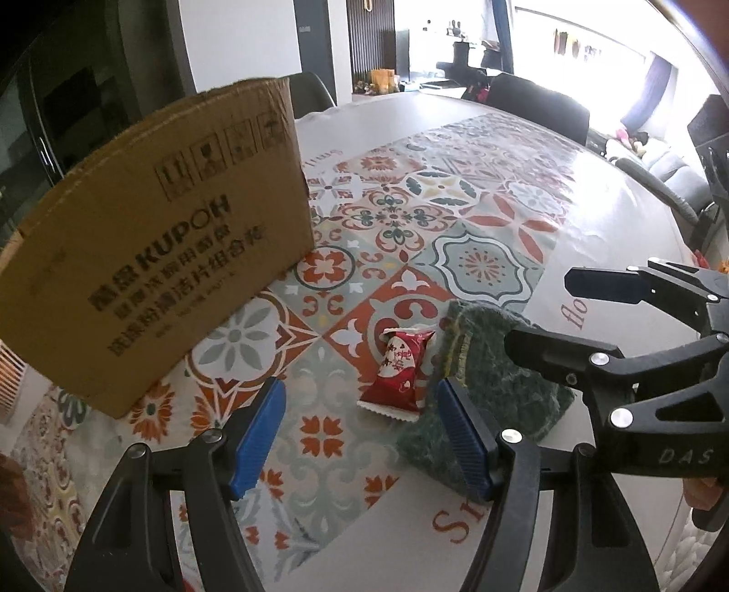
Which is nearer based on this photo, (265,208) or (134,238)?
(134,238)

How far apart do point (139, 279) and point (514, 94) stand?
1063 millimetres

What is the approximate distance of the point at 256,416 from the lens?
0.290 feet

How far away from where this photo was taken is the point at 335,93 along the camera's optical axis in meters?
2.304

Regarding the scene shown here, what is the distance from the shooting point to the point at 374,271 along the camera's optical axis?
0.742ft

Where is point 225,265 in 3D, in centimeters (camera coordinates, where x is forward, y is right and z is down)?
(17.2, -9.2, -3.0)

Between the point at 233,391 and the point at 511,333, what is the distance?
0.169m

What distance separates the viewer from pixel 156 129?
8.5 centimetres

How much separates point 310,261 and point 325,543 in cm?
21.1

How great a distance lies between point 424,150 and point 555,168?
25.0cm

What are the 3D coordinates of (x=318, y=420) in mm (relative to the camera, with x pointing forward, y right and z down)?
(158, -26, 66)

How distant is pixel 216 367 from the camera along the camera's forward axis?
0.592 feet

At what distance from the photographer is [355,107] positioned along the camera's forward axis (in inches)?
22.33

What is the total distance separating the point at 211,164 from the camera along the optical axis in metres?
0.122

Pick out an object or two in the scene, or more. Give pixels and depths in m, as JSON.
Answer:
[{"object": "red snack packet", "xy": [401, 374], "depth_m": 0.154}, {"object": "open cardboard box", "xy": [151, 255], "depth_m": 0.122}]

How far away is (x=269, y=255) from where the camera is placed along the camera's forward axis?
0.201 metres

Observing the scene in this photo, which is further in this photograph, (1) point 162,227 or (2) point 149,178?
(1) point 162,227

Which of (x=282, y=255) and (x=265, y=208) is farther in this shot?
(x=282, y=255)
